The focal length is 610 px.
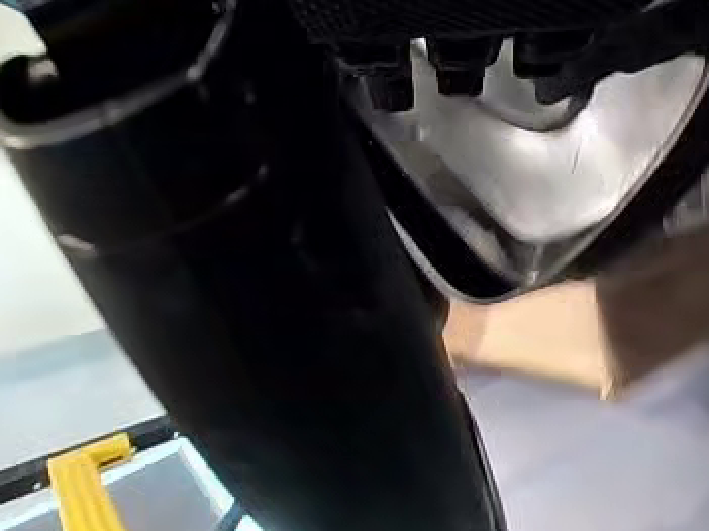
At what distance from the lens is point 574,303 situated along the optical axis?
25.0 centimetres

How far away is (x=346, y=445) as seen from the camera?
0.070m

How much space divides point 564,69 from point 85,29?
93 mm

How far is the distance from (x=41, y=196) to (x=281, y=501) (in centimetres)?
4.3

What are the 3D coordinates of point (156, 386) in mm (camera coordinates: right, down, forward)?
(-21, 13, 67)

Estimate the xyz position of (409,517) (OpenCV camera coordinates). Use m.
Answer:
(0.007, 0.032, 0.078)

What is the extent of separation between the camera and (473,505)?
0.083 meters

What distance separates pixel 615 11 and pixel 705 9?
58 millimetres

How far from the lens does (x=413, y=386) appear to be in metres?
0.070

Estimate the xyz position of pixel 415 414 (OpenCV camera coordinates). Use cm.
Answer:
(0.7, 1.7, 7.2)

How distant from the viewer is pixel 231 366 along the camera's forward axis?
63 millimetres

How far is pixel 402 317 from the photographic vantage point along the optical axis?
6.7cm

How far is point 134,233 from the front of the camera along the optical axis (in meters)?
0.054

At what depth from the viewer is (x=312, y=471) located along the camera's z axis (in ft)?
0.233

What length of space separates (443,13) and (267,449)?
53 mm

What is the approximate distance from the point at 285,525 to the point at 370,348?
27 mm

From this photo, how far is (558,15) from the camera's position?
68mm
